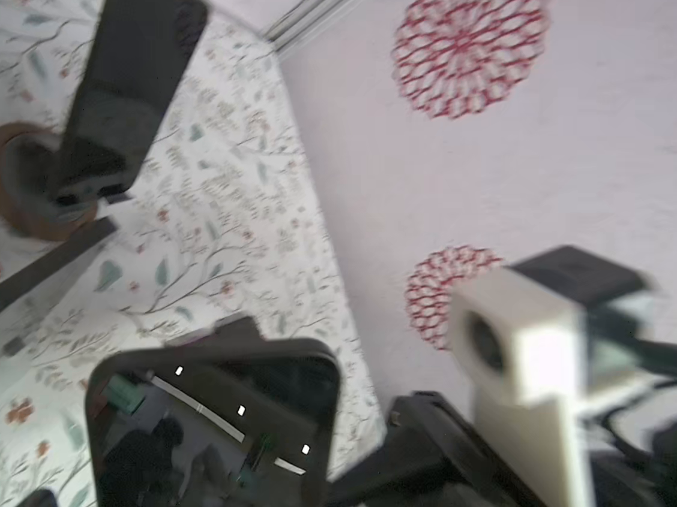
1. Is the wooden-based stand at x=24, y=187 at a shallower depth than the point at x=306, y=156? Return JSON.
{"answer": true}
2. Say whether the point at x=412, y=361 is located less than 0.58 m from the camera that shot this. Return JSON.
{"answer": false}
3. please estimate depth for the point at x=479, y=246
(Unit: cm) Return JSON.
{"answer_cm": 69.1}
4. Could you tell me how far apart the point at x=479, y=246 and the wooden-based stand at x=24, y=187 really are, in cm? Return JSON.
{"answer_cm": 61.8}
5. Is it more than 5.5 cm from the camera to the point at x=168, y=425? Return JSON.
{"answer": true}
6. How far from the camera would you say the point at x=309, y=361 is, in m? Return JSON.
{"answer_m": 0.114}
